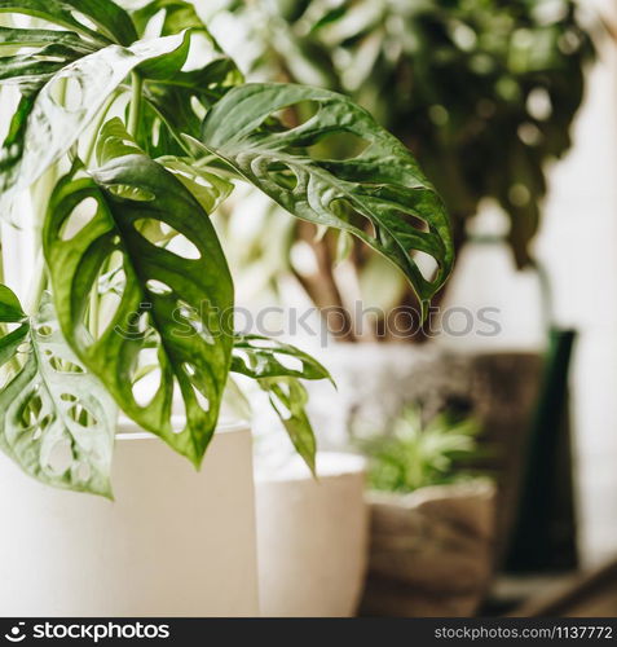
Measured from the camera, the closer of the white planter near column 312, row 537 and the large perforated leaf near column 150, row 291 is the large perforated leaf.
Pixel column 444, row 421 has a depth from the camera of 128.0 cm.
Looking through the camera, the blurred background plant near column 422, row 452 is about 124.4 cm away.
The distance of the blurred background plant near column 422, row 452 from the white planter near column 312, row 537 is about 31.7 cm.
From the camera's viewpoint, the farther of the plant stem near column 135, row 104 and the potted plant near column 427, row 519 is the potted plant.
